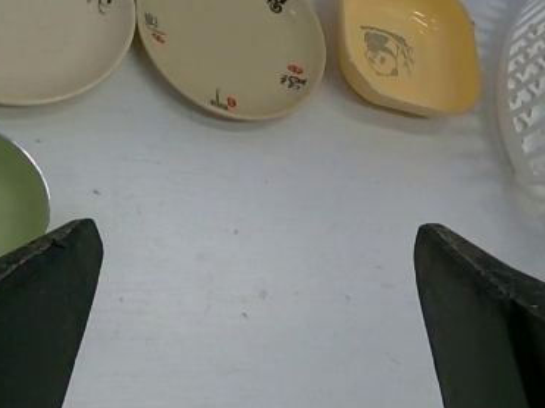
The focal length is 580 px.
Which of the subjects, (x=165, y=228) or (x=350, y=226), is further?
(x=350, y=226)

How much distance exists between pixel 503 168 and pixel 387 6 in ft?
0.60

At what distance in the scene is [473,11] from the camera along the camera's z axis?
0.58 metres

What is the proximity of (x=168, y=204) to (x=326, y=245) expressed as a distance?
0.392ft

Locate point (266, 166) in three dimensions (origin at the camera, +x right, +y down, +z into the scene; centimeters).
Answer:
(-0.4, -2.7, 41.7)

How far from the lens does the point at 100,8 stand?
390mm

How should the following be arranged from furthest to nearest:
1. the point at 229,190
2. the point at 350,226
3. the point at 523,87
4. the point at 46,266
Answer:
1. the point at 523,87
2. the point at 350,226
3. the point at 229,190
4. the point at 46,266

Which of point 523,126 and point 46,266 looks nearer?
point 46,266

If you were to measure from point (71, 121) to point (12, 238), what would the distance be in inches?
3.27

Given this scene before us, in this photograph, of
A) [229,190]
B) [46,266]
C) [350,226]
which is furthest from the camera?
[350,226]

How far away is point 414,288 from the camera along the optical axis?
0.44 metres

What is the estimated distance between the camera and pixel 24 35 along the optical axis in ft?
1.19

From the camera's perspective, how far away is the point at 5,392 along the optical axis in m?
0.10

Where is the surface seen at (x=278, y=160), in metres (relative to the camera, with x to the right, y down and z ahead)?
(0.004, -0.032, 0.423)

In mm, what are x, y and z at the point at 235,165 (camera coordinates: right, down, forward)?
(-26, -28, 406)

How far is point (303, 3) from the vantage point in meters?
0.46

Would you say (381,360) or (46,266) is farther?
(381,360)

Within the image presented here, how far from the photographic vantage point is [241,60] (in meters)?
0.43

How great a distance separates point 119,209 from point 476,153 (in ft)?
1.07

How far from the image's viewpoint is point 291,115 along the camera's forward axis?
1.447 feet

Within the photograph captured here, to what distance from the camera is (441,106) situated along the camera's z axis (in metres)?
0.50

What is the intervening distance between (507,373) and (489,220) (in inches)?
17.18

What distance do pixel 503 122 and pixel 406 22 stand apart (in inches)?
5.06
